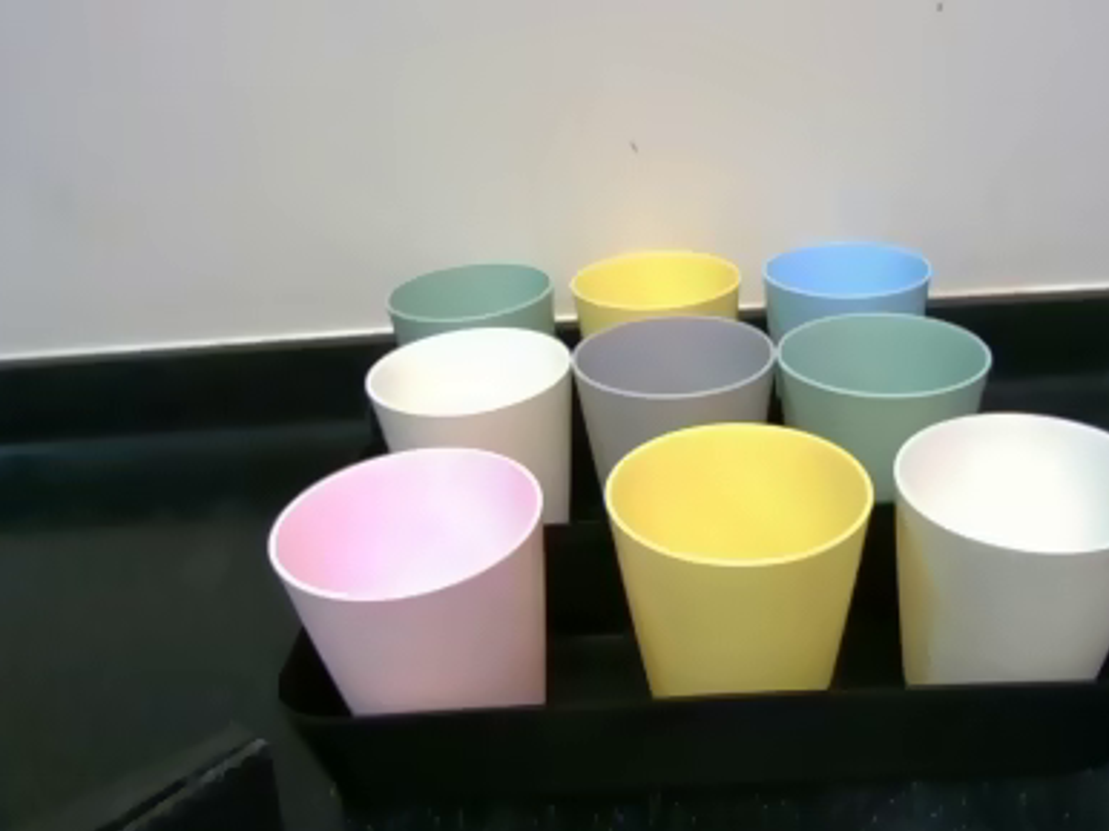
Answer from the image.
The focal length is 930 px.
**Question:** Which sits closer to the frame's left border: the pink cup at pixel 409,556 or the yellow cup at pixel 739,498?
**Answer:** The pink cup.

**Question:** Going by the picture, should the white cup at pixel 1032,498 be shifted right or left to make it less off-centre?
**Answer:** Left.

**Question:** Measuring each object's horizontal distance from the right edge of the image, which is farther, the pink cup at pixel 409,556 or the yellow cup at pixel 739,498?
**Answer:** The pink cup.

